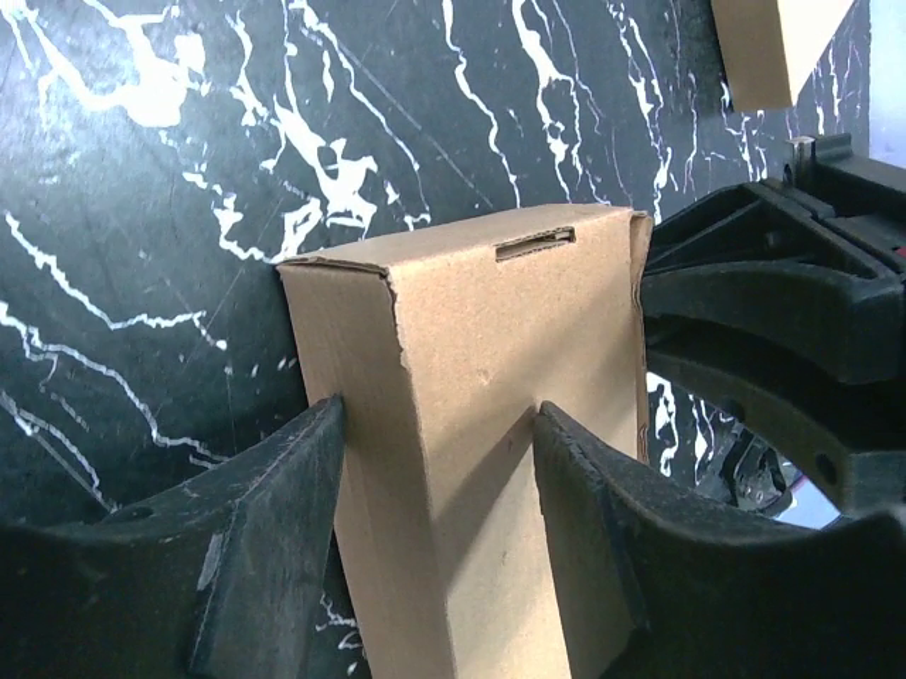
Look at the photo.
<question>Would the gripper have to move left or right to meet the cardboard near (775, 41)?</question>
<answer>Right.</answer>
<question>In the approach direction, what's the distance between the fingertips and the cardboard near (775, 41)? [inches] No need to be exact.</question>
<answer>8 inches.</answer>
